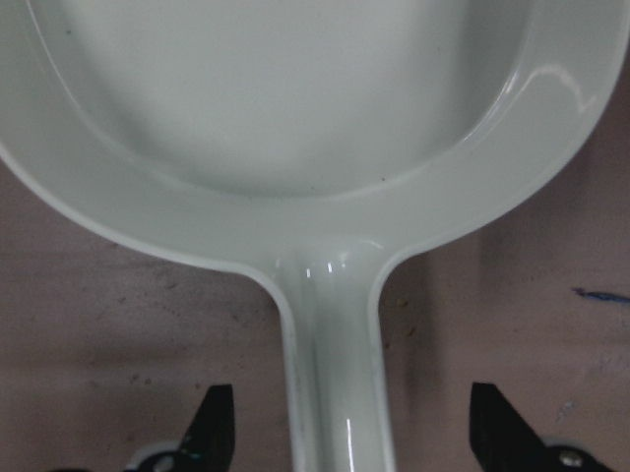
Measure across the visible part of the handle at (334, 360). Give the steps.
Actual size ≈ 2.9 cm
Edges: (286, 365), (381, 357)
Size in pixels = sqrt((381 - 286)^2 + (365 - 357)^2) = 95 px
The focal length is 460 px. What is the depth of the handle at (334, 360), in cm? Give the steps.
Depth = focal length * actual size / size in pixels = 460 * 2.9 / 95 = 14.0 cm
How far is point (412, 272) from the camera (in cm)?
20.8
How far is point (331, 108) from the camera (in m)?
0.19
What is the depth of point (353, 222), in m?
0.16
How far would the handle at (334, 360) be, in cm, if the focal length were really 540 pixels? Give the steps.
Depth = focal length * actual size / size in pixels = 540 * 2.9 / 95 = 16.5 cm
